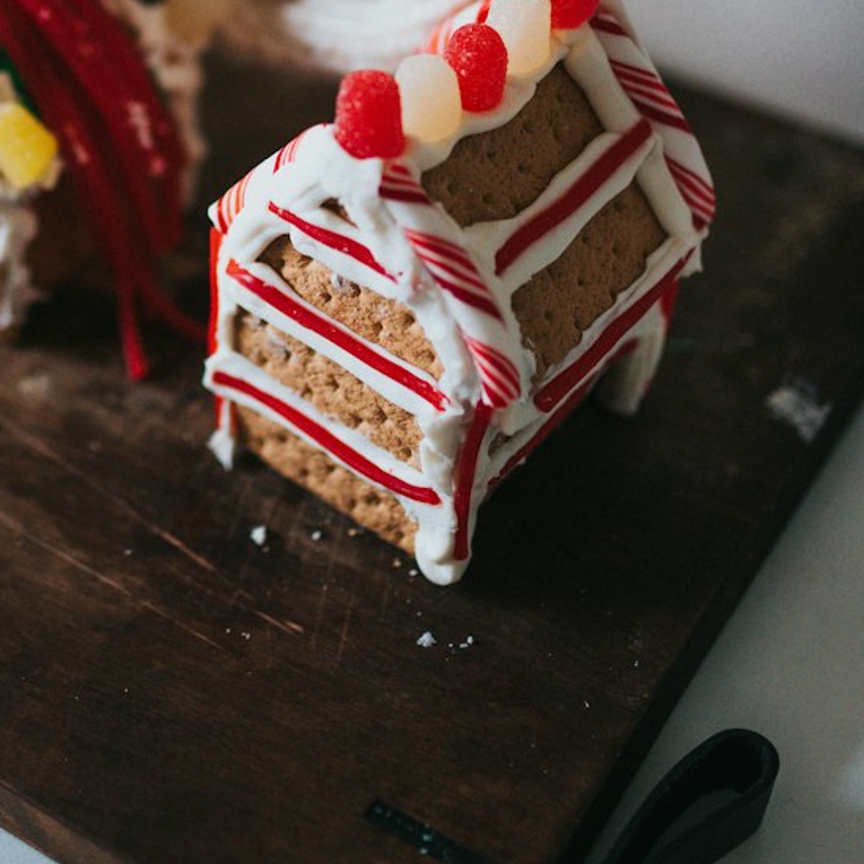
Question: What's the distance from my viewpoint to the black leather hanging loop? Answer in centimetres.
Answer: 47.1

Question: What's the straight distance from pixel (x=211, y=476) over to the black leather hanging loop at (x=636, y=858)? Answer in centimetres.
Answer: 10.9

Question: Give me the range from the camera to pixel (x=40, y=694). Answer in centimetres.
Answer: 49.1

